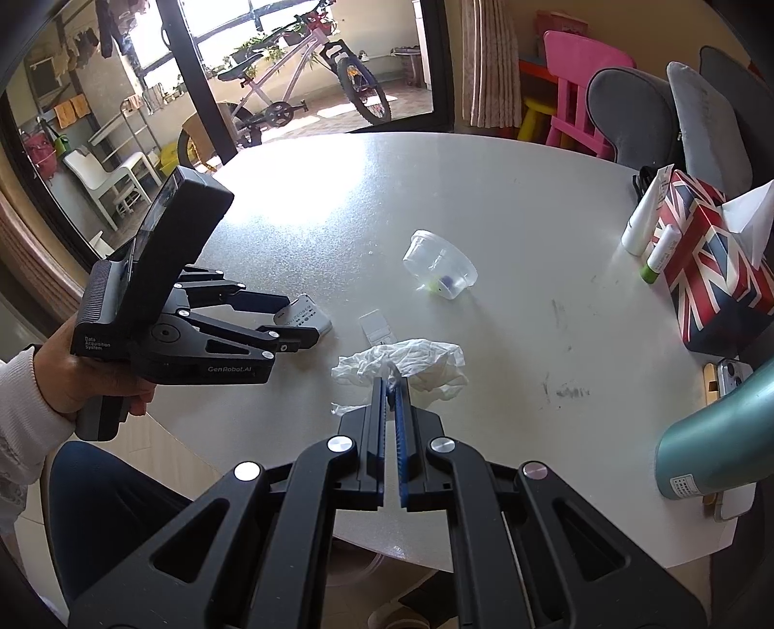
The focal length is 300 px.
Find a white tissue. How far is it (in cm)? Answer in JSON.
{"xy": [431, 366], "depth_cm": 13.3}
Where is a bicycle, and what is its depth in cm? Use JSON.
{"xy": [361, 86], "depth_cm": 130.7}
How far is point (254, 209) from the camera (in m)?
0.385
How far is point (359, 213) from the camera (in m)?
0.330
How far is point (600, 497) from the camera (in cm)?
13.6
